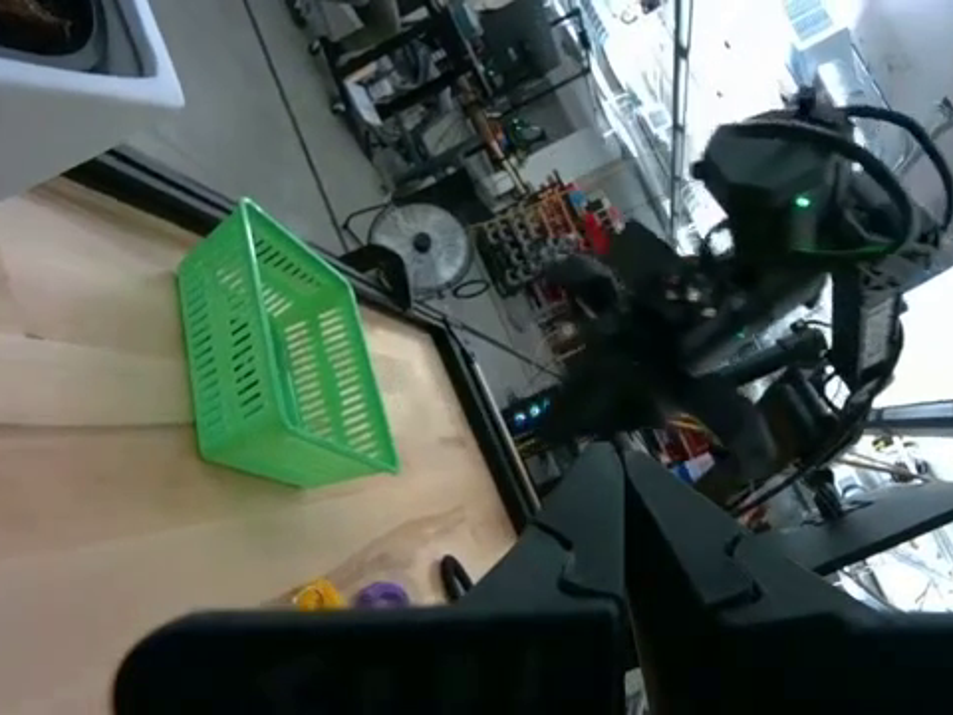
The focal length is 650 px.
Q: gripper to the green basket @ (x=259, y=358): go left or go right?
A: Left
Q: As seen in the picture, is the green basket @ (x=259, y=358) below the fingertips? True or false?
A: False
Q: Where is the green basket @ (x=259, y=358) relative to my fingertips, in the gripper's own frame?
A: 16.8 centimetres to the left / 5.3 centimetres down / 21.1 centimetres forward
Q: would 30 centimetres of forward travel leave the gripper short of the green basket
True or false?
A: False
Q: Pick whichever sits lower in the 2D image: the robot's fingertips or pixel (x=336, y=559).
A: Pixel (x=336, y=559)
